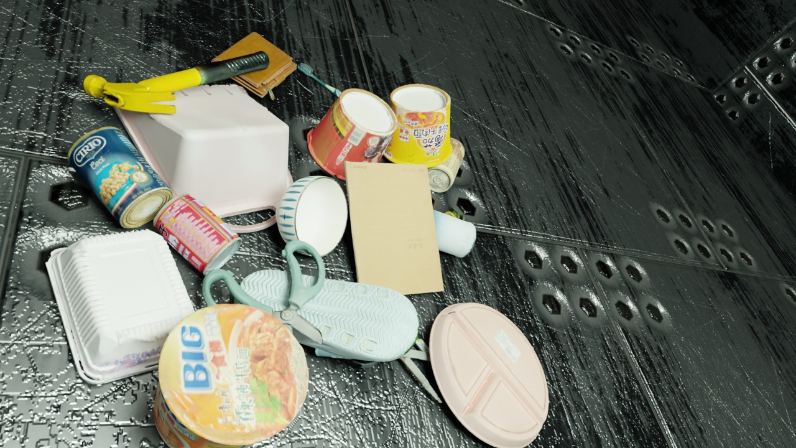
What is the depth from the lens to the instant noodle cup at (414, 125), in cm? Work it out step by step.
Edges: (417, 83), (417, 164)
True size across the view ≈ 14.8 cm
Apparent size = 164 − 83 = 81 px
Focal length ≈ 570 px
Depth = focal length × true size / apparent size = 570 × 14.8 / 81 = 104.1 cm
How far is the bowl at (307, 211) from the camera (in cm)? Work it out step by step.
Edges: (321, 175), (321, 256)
True size across the view ≈ 11.7 cm
Apparent size = 256 − 175 = 81 px
Depth = focal length × true size / apparent size = 570 × 11.7 / 81 = 82.3 cm
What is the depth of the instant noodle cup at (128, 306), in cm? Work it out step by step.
Edges: (104, 234), (144, 372)
True size across the view ≈ 16.3 cm
Apparent size = √((144 − 104)² + (372 − 234)²) = 144 px
Depth = focal length × true size / apparent size = 570 × 16.3 / 144 = 64.5 cm
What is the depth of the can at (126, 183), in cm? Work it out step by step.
Edges: (82, 136), (152, 220)
True size across the view ≈ 13.9 cm
Apparent size = √((152 − 82)² + (220 − 136)²) = 109 px
Depth = focal length × true size / apparent size = 570 × 13.9 / 109 = 72.7 cm
